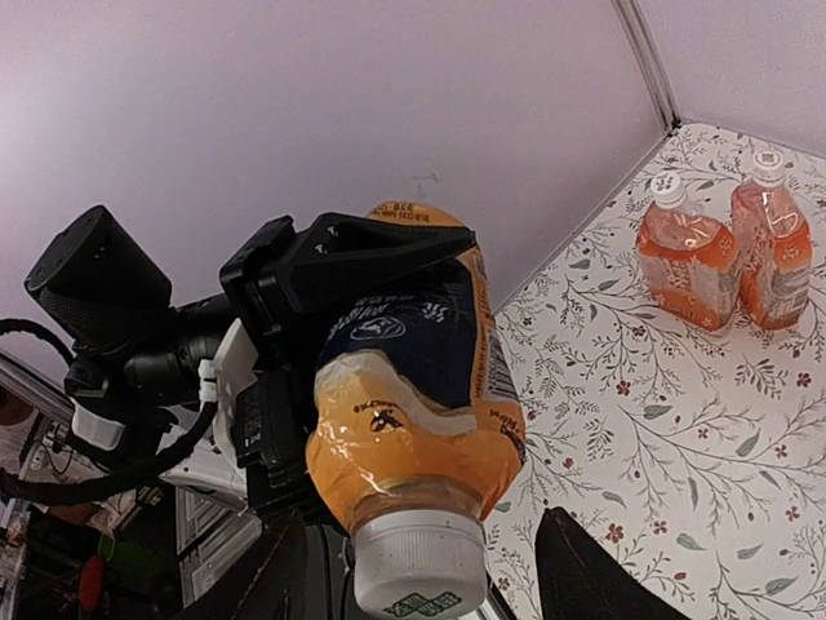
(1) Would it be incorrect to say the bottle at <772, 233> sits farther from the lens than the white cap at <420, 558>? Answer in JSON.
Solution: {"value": "no"}
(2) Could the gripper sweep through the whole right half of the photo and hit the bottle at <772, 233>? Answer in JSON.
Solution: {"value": "yes"}
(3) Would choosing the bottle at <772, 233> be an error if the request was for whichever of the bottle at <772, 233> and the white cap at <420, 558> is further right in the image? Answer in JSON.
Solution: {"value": "no"}
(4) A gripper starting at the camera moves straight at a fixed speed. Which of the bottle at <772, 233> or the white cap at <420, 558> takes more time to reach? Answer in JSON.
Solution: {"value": "the bottle"}
